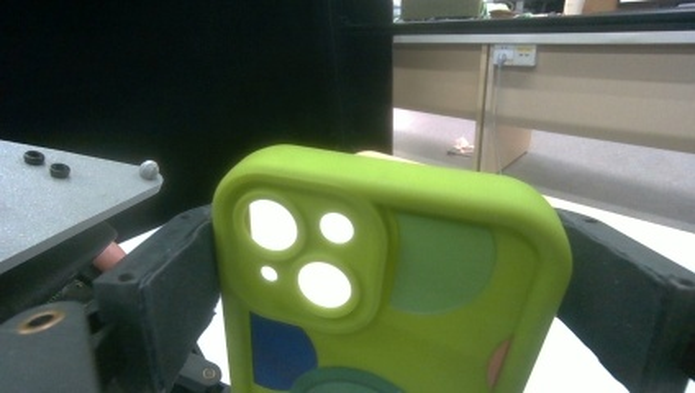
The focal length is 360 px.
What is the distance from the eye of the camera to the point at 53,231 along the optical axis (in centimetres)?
8.2

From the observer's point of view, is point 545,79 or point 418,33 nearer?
point 418,33

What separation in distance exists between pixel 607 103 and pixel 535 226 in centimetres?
161.1

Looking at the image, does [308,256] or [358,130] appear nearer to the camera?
[308,256]

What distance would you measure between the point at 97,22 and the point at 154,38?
0.140m

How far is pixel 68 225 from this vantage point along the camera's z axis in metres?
0.085

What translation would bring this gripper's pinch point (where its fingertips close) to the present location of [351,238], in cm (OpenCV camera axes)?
(-0.8, -0.1, -4.5)

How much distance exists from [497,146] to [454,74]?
417mm

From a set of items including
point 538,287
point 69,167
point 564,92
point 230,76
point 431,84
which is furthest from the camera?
point 431,84

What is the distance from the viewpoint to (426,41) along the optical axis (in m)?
1.687

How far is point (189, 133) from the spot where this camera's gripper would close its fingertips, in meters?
1.089

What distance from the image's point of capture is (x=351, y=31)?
1.364m

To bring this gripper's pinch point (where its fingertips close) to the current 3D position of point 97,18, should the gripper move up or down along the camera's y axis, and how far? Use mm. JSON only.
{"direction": "up", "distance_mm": 428}

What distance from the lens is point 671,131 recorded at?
1.231 meters

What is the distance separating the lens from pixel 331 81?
1505mm

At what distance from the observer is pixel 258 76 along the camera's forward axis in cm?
123.3

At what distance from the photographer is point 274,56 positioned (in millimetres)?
1277

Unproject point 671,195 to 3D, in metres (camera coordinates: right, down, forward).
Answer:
(1.452, -0.014, 1.581)

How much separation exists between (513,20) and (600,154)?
143.1 centimetres

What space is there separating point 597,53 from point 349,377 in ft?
5.202

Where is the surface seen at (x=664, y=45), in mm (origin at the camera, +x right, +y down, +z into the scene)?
(1029, -499, 1147)

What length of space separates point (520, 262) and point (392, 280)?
0.077ft

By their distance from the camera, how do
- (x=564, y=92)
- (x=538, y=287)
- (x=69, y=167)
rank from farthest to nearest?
(x=564, y=92), (x=69, y=167), (x=538, y=287)

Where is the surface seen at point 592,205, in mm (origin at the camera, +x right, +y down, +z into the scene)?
(1089, 30, 1567)

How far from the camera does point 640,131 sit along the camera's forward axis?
128.8cm

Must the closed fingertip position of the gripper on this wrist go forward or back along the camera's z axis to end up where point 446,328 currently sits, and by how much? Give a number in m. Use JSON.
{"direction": "back", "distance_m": 0.031}
